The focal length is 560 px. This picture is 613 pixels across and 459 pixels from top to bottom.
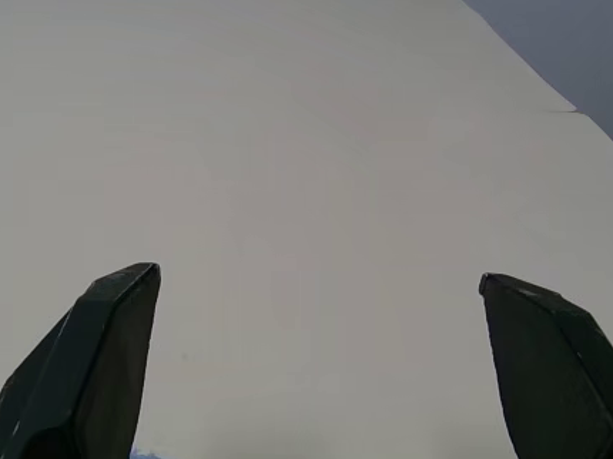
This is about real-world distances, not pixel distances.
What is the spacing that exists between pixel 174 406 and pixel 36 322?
0.075 m

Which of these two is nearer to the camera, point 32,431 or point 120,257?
point 32,431

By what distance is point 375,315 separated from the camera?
0.241 metres

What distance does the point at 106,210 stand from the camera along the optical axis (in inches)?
11.67

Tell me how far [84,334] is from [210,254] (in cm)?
18.7

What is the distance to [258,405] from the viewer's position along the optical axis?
0.201m

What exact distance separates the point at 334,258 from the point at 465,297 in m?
0.063

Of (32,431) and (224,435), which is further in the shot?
(224,435)

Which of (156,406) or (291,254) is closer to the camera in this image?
(156,406)

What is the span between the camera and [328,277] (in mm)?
261

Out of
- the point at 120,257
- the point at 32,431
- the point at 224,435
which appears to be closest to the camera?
the point at 32,431

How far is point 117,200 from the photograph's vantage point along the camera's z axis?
0.305 metres

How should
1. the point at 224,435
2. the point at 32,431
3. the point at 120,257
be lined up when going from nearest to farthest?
1. the point at 32,431
2. the point at 224,435
3. the point at 120,257

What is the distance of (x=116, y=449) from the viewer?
0.281 feet

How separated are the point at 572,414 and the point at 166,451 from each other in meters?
0.141

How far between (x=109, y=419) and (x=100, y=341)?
0.012 meters

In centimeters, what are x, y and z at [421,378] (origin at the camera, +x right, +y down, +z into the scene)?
(4.4, 5.7, 21.5)

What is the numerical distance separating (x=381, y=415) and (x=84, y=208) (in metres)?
0.192

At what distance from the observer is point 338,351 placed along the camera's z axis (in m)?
0.224

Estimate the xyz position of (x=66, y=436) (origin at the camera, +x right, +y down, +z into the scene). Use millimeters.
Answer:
(-31, 27, 70)

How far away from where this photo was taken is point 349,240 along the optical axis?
28.5 cm

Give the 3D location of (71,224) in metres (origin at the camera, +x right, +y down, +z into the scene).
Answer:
(-0.122, -0.003, 0.285)

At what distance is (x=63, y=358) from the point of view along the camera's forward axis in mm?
79
